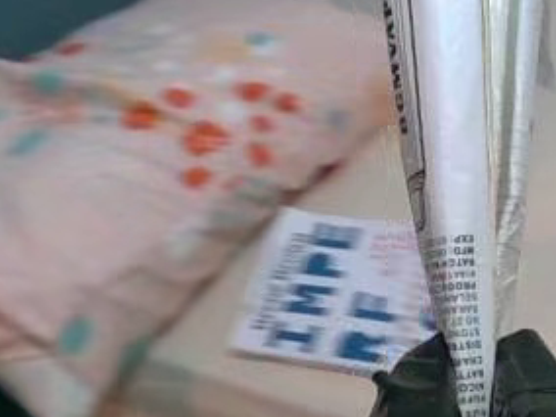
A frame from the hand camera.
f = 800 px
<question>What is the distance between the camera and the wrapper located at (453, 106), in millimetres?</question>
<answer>It's about 89 millimetres away.</answer>
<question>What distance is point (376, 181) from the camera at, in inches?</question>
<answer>It's 31.4 inches away.</answer>
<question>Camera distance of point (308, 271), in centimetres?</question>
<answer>The camera is 67.0 centimetres from point (308, 271).</answer>
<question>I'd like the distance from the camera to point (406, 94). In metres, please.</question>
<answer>It's roughly 0.093 metres from the lens.</answer>
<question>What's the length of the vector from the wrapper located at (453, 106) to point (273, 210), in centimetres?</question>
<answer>Close to 68.2 centimetres.</answer>
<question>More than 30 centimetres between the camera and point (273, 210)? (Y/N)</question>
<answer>Y</answer>
